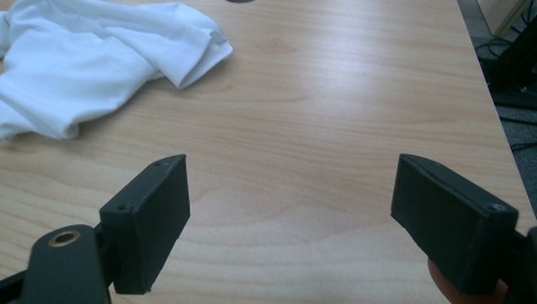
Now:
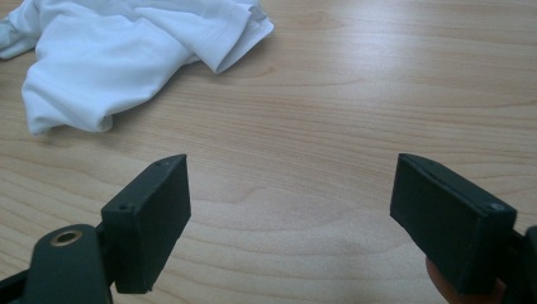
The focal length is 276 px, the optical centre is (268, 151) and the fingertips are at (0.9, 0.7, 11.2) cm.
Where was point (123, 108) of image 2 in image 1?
[90, 117]
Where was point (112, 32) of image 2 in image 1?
[81, 47]
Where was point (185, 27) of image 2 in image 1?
[151, 46]
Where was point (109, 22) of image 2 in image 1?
[79, 38]
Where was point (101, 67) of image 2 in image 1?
[69, 80]
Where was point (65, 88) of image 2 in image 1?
[33, 97]
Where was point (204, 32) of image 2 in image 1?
[169, 51]
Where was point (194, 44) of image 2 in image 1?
[159, 62]
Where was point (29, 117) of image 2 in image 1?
out of view
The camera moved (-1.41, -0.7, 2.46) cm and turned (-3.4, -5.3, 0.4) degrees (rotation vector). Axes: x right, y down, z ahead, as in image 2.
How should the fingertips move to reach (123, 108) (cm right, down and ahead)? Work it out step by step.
In image 1: (90, 117)
Lens distortion: small
Corrected for the turn = (90, 117) rotated by (3.4, 5.3, -0.4) degrees = (123, 104)
Shift in y = 104 - 108 = -4 px, too small to triangulate
Depth ≈ 18.3 cm
Right of the camera = (x - centre x) × depth / focal length = (123 - 268) × 18.3 / 276 = -9.6 cm
Down from the camera = (y - centre y) × depth / focal length = (108 - 151) × 18.3 / 276 = -2.9 cm
From the fingertips = (right, down, depth) - fingertips = (-9.6, -2.9, 18.3) - (0.9, 0.7, 11.2) = (-10.5, -3.6, 7.1) cm
If I closed now, would that point be between the fingertips? no
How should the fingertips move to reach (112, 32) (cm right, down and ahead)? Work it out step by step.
In image 1: (81, 47)
Lens distortion: small
Corrected for the turn = (81, 47) rotated by (3.4, 5.3, -0.4) degrees = (112, 36)
Shift in y = 36 - 32 = 4 px, too small to triangulate
Depth ≈ 21.0 cm
Right of the camera ≈ -12.0 cm
Down from the camera ≈ -9.2 cm
From the fingertips = (right, down, depth) - fingertips = (-12.0, -9.2, 21.0) - (0.9, 0.7, 11.2) = (-12.9, -9.9, 9.8) cm
If I closed now, would that point be between the fingertips? no
